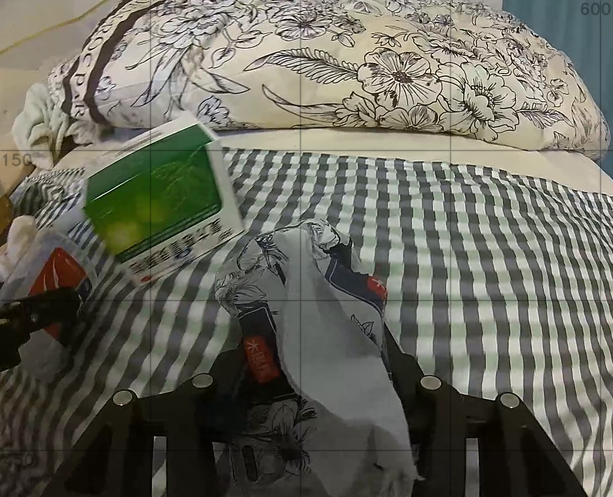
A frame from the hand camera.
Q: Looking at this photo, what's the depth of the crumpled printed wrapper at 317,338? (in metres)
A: Its depth is about 0.073 m.
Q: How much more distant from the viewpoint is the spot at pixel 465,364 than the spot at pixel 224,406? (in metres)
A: 0.047 m, approximately.
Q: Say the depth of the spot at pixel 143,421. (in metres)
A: 0.058 m.
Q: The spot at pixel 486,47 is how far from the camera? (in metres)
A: Looks like 0.273 m.
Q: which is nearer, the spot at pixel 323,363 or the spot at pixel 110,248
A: The spot at pixel 323,363 is in front.
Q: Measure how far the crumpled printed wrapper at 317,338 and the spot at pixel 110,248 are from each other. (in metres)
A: Approximately 0.142 m.
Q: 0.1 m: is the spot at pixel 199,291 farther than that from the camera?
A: yes
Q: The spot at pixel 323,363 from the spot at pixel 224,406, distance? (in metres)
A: Looks like 0.032 m.
